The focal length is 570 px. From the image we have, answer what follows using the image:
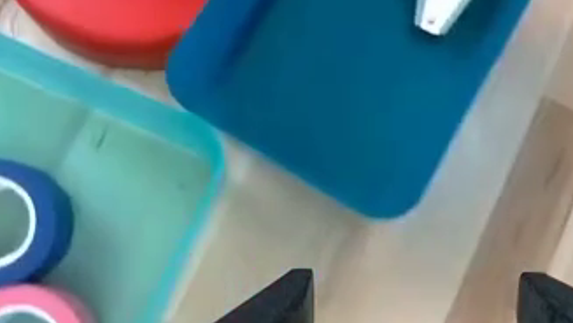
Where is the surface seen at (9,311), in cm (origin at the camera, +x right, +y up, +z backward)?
(-13.0, -7.2, -28.4)

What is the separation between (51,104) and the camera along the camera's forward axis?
325mm

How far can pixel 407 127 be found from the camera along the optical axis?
12.67 inches

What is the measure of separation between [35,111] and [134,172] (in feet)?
0.198

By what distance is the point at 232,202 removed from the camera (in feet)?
1.041

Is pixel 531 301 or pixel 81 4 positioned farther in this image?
pixel 81 4

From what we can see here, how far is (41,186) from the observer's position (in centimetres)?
29.5

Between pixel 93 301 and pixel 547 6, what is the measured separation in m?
0.310

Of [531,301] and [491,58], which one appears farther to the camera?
[491,58]

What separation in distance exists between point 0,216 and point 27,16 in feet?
0.353

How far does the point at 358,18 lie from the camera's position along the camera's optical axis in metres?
0.333

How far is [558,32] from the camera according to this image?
0.333 m

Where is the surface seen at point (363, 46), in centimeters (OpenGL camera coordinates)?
(4.5, 6.6, -33.0)

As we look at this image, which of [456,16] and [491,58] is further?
[456,16]

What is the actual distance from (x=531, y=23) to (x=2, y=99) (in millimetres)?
301

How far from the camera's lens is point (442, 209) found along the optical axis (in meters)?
0.315

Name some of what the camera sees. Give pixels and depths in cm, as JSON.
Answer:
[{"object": "blue bin", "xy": [330, 81], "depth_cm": 32.7}, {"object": "teal bin", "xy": [163, 151], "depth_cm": 32.1}]

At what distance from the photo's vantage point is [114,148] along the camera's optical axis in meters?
0.322
